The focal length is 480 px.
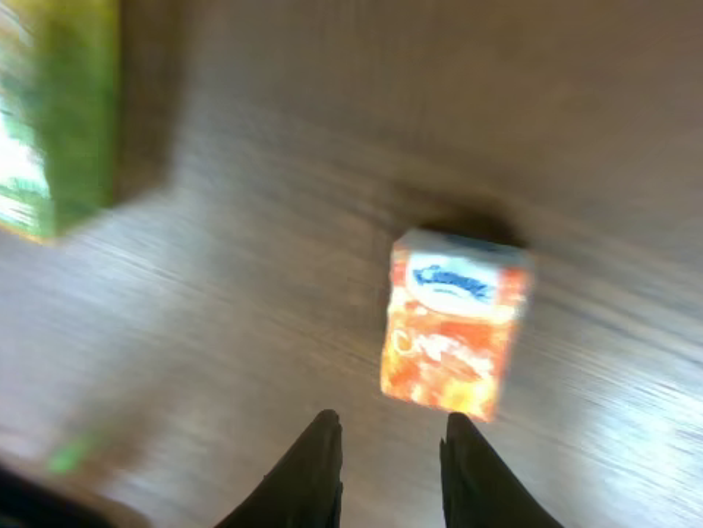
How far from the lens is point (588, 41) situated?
14.3 centimetres

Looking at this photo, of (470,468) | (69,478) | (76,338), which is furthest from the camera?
(69,478)

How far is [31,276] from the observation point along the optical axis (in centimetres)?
26.8

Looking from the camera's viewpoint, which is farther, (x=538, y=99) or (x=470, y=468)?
(x=538, y=99)

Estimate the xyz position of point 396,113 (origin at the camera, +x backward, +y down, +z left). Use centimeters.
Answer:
(-17.2, -5.5, -1.7)

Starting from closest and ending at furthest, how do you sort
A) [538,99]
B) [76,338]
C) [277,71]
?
[538,99], [277,71], [76,338]

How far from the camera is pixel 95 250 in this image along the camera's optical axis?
245 mm

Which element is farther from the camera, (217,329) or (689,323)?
(217,329)

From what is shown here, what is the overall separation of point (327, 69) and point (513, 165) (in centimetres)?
7.5

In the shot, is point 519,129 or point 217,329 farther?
point 217,329

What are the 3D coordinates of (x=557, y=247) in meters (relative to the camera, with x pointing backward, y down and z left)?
(-0.173, -0.006, -0.078)

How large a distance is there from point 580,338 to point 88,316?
0.249 metres

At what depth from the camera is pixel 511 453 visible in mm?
222

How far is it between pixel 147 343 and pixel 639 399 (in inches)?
9.53

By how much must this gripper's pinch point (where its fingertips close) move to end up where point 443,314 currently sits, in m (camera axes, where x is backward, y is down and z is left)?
(-0.070, -0.017, -0.025)

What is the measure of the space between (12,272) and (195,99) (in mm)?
160

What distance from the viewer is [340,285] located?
0.690ft

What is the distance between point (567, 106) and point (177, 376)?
9.15 inches

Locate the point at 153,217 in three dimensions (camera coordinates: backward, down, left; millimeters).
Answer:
(-226, -21, 90)

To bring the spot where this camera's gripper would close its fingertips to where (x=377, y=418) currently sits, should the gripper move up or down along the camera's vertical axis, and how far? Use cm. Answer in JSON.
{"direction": "down", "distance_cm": 4.3}

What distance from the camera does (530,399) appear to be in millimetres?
205

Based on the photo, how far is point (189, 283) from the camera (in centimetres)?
23.6

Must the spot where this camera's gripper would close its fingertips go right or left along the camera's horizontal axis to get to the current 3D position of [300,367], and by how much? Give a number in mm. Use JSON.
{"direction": "left", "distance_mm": 32}

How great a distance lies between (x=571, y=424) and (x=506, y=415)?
0.029m

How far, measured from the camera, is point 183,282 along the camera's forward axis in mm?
237

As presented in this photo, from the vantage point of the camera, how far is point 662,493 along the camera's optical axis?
205 mm

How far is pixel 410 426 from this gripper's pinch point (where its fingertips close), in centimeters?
14.7
